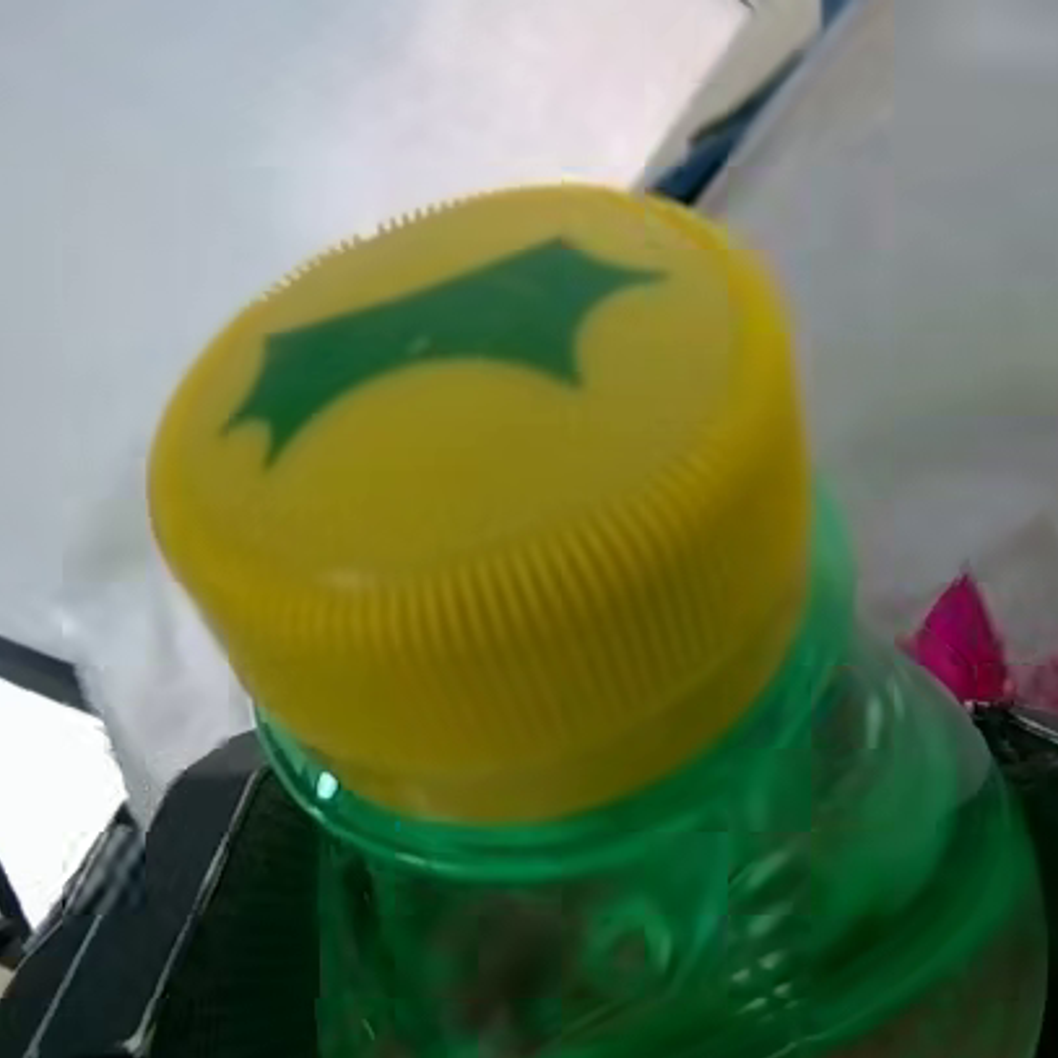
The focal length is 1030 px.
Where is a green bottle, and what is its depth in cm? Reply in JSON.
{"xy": [765, 994], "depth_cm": 6.7}
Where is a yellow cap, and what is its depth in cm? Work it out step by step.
Pixel: (484, 474)
Edge pixels: (221, 636), (792, 385)
Apparent size = √((792 - 221)² + (636 - 385)²) = 624 px
True size ≈ 3.5 cm
Depth = focal length · true size / apparent size = 1030 · 3.5 / 624 = 5.8 cm
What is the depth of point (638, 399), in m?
0.057
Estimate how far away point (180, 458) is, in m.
0.063
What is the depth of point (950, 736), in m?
0.076
